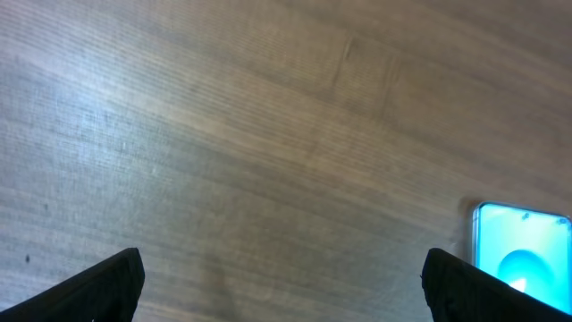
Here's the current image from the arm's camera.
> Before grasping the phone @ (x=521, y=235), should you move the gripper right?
Yes.
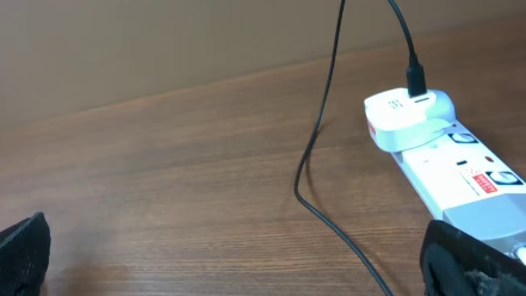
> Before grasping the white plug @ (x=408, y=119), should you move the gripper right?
Yes.
